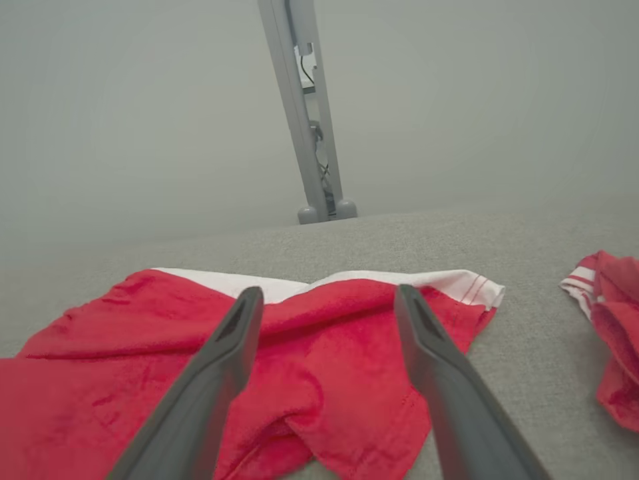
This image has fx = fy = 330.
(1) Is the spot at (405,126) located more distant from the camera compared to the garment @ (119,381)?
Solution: yes
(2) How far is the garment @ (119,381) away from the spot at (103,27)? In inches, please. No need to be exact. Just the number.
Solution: 21
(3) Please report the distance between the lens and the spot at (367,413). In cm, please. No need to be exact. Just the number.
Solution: 15
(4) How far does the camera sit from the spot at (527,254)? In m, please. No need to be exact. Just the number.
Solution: 0.25
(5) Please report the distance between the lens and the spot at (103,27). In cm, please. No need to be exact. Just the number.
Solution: 48
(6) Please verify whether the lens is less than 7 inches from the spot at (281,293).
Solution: no
